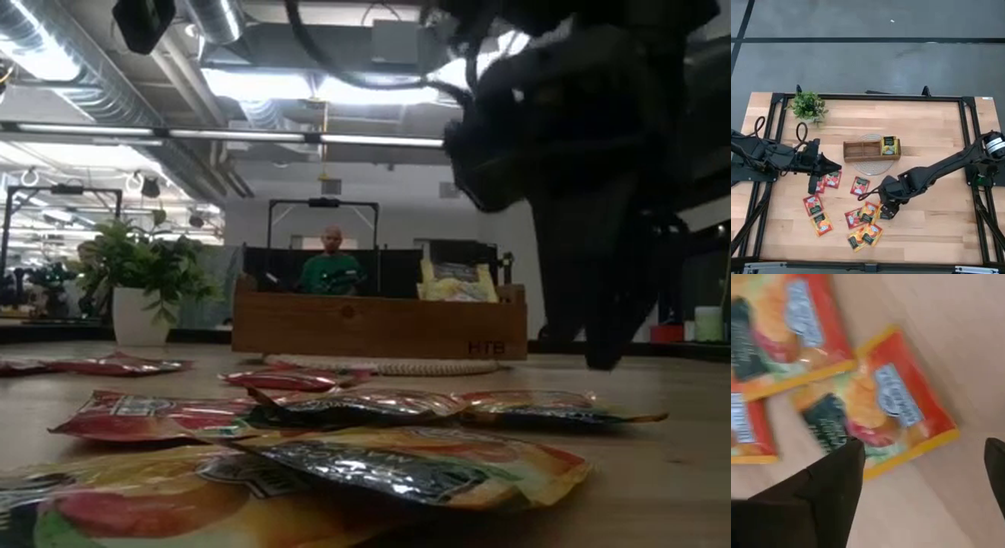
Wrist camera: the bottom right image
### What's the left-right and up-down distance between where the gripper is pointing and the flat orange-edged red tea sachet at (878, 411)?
left: 25 mm, then up: 8 mm

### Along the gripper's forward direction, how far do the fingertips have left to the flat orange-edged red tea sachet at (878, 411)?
29 mm

